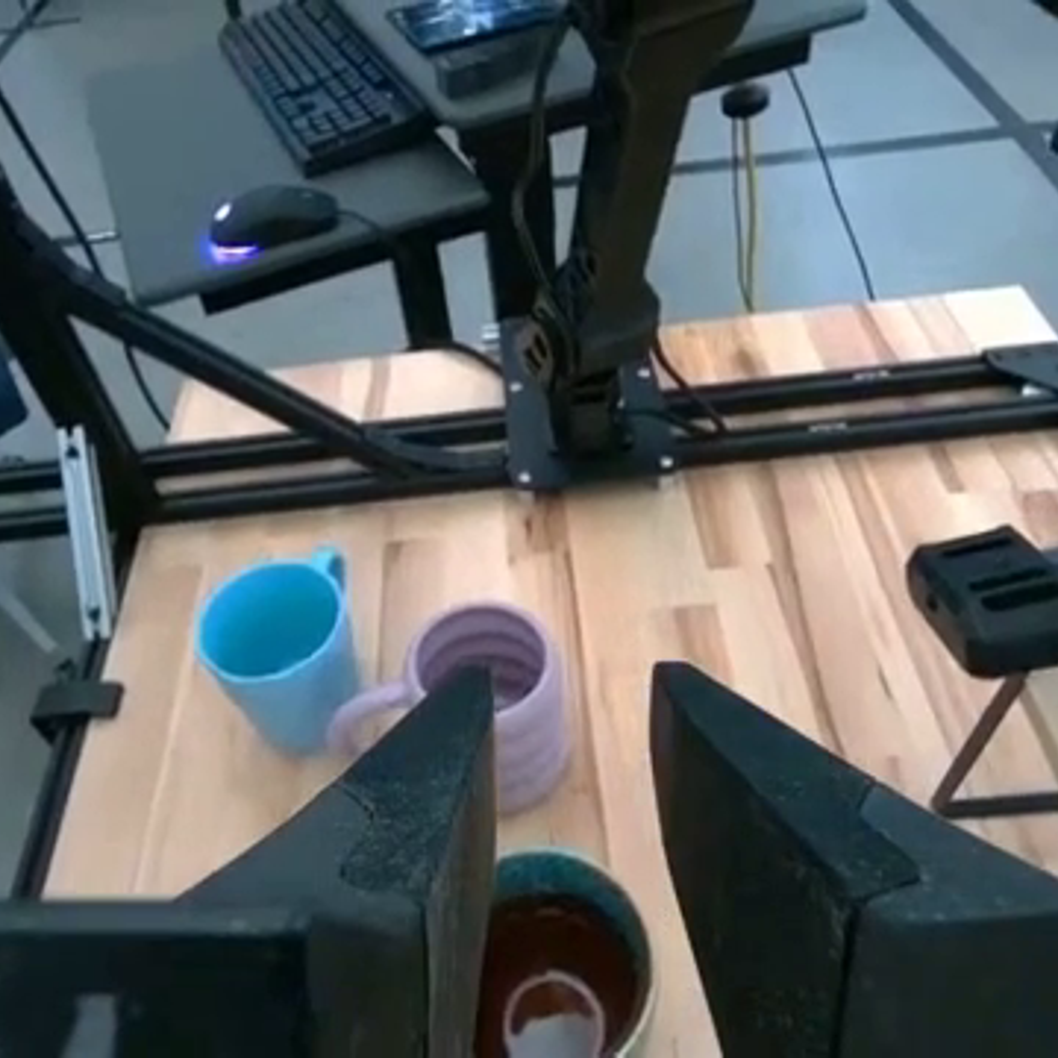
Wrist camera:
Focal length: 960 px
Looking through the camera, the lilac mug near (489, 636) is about 542 millimetres away.
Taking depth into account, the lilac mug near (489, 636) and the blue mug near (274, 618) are 147 millimetres apart.
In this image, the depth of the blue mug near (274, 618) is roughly 601 millimetres.
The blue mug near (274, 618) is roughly 88 millimetres across.
